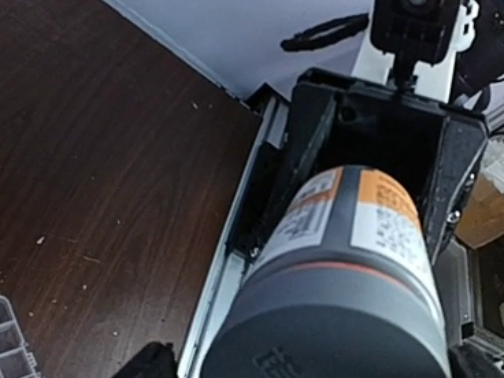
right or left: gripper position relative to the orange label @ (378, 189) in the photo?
left

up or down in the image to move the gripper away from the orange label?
down

